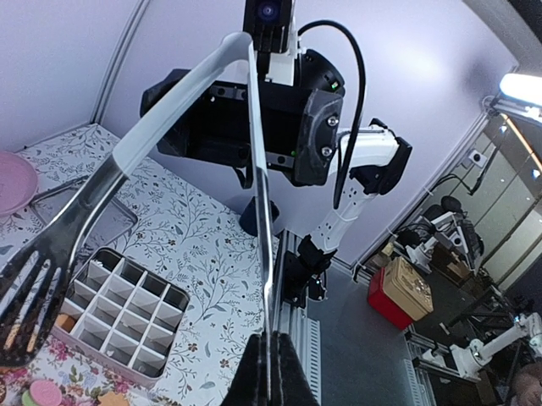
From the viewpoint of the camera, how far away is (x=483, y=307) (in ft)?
9.427

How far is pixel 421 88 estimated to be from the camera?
0.697 m

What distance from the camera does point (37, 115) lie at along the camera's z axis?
537 mm

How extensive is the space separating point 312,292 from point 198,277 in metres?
0.323

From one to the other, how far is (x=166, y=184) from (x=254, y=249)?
0.303 m

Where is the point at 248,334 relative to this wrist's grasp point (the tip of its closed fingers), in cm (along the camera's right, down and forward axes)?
(-4.0, 21.7, 43.5)

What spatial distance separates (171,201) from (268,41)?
1.986 feet

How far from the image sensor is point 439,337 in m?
2.536

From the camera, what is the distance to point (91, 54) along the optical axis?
61.5cm

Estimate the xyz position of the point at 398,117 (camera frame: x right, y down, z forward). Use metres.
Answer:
(0.370, -0.230, 0.744)

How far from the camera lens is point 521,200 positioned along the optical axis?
3.355 metres

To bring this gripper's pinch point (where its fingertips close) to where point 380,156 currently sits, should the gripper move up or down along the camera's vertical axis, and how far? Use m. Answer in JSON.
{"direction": "up", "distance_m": 0.123}

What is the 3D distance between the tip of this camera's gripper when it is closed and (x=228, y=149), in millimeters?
149

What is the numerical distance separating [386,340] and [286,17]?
0.861m

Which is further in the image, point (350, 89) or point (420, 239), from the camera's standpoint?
point (420, 239)

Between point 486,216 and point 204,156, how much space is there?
4.806 meters

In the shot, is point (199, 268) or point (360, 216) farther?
point (360, 216)

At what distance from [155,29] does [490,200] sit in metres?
4.666

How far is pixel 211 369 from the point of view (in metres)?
0.424

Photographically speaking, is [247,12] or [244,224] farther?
[244,224]

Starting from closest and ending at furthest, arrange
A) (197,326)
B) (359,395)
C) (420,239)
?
(197,326)
(359,395)
(420,239)

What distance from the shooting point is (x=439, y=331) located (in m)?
2.631

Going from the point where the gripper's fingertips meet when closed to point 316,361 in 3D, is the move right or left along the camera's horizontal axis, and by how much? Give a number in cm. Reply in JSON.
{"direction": "right", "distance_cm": 10.3}

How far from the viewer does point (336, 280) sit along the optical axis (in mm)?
866

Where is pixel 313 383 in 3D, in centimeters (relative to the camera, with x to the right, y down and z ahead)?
(9.2, 37.4, 49.9)

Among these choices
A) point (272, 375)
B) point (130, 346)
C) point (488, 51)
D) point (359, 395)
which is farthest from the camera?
point (488, 51)

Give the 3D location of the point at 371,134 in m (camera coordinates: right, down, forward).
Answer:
(0.166, -0.103, 0.438)
